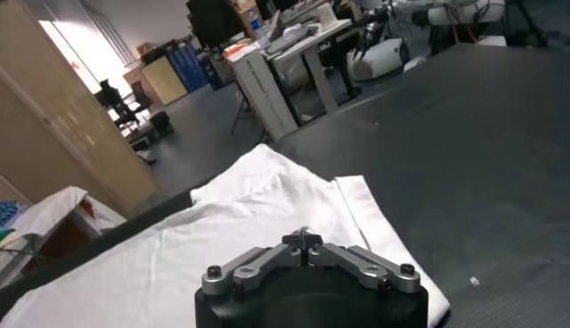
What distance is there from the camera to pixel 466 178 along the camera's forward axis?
0.286 meters

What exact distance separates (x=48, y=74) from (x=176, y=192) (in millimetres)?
1309

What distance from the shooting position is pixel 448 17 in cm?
149.1

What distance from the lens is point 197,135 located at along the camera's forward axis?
13.293 feet

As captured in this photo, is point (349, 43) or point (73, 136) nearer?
point (73, 136)

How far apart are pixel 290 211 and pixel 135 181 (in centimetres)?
244.3

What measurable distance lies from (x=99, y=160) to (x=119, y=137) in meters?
0.390

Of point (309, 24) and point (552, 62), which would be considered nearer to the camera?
point (552, 62)

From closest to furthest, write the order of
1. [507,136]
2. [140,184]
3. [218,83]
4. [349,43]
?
1. [507,136]
2. [140,184]
3. [349,43]
4. [218,83]

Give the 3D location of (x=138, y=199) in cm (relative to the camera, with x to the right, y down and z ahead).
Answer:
(-123.7, 25.5, 243.3)

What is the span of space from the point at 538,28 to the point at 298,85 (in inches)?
85.11

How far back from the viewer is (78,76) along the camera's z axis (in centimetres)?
224.0

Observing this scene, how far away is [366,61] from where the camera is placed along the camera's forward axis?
2.586 meters

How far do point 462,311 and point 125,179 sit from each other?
256.4 cm

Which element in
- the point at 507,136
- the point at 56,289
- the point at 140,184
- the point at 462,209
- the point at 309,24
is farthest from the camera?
the point at 140,184

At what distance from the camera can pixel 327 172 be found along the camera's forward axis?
401 millimetres

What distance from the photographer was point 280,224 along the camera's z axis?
1.164 feet

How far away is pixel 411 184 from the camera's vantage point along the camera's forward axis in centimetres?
31.3

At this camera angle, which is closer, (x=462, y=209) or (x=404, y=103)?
(x=462, y=209)

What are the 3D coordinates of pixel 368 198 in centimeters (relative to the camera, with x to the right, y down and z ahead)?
(8.9, 3.2, 31.8)

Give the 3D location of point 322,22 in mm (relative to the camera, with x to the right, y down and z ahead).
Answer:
(156, -629, 1259)

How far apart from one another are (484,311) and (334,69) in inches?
135.31

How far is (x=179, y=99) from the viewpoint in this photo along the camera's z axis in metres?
6.977
